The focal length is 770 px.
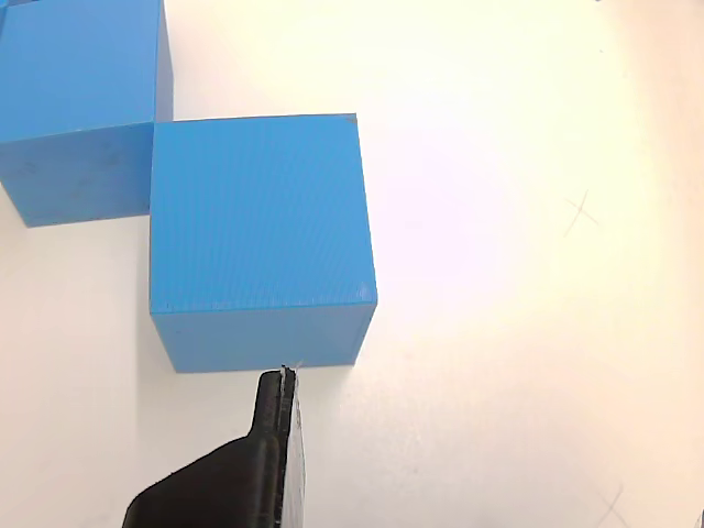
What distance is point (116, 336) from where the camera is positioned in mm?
209

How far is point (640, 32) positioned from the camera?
0.286 meters

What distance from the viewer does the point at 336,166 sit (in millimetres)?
182

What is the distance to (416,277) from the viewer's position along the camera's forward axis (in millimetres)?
230

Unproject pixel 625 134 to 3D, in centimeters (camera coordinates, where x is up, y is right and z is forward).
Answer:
(4.9, 9.4, 26.4)

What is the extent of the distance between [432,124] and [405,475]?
0.116 m

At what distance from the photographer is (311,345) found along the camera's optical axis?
196 millimetres

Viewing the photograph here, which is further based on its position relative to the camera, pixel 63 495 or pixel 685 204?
pixel 685 204

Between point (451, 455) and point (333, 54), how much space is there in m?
0.141

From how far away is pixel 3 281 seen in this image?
20.9 cm

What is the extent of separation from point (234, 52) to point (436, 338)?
0.392ft

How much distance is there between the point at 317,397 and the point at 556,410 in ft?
0.236

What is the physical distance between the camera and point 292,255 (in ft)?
0.565

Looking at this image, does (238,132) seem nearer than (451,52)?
Yes

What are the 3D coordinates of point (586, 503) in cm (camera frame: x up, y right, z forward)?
(-7.1, 6.4, 20.9)

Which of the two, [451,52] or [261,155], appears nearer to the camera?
[261,155]

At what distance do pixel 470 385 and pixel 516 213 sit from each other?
2.37 inches

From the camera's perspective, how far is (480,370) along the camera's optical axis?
8.74 inches

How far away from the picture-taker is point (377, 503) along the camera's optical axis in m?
0.202

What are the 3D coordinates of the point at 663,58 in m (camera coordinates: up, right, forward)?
(0.087, 0.122, 0.284)

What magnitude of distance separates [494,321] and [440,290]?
0.062ft
